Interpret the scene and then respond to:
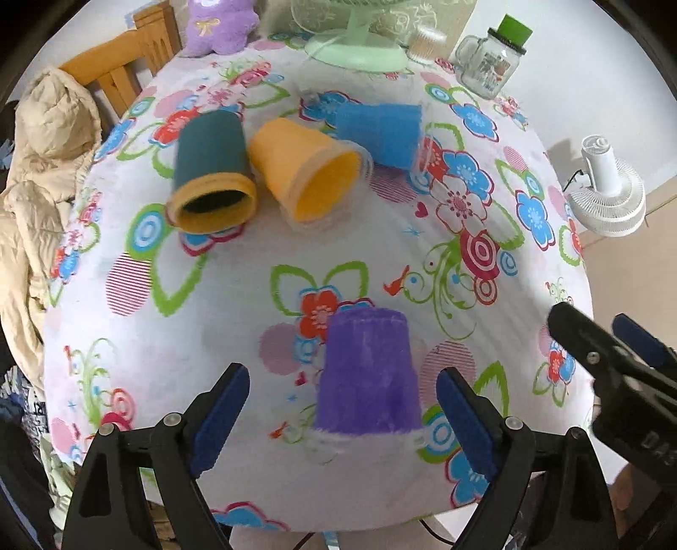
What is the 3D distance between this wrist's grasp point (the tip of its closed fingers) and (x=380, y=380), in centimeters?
2.6

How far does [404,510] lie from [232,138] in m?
0.347

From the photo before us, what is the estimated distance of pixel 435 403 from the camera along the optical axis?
0.626 ft

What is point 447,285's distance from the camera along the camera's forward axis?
0.705 ft

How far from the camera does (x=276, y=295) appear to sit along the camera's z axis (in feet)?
0.635

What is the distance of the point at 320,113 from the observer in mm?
244

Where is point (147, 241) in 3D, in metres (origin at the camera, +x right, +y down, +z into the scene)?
(-0.177, -0.048, 0.186)

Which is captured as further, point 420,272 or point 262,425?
point 420,272

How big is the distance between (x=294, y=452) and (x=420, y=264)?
7.22 inches

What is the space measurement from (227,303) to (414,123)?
208 millimetres

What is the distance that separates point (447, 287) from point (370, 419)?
0.138 metres

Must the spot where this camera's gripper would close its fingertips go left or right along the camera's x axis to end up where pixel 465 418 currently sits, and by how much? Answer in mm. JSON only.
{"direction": "right", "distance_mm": 48}

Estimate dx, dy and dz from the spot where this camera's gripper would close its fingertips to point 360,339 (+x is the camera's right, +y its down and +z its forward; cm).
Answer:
(1.2, -0.9, 1.8)

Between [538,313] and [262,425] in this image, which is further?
[538,313]

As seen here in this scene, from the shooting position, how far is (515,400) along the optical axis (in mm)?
200

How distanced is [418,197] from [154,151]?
0.298 meters

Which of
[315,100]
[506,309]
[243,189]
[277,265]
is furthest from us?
[315,100]

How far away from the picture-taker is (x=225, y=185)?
5.96 inches

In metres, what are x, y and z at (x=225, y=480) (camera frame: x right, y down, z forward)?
(-0.092, 0.149, 0.153)

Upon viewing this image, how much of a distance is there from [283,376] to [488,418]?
14.4 centimetres

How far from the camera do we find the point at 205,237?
19.5cm

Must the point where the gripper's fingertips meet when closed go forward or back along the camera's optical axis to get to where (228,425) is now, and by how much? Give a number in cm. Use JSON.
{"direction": "back", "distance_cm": 4.5}

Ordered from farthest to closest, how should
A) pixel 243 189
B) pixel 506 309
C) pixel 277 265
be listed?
1. pixel 506 309
2. pixel 277 265
3. pixel 243 189

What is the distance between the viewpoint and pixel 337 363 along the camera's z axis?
15.1cm

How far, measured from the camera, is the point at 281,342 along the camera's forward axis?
7.34 inches

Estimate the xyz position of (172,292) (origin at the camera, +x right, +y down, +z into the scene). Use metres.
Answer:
(-0.138, -0.002, 0.182)
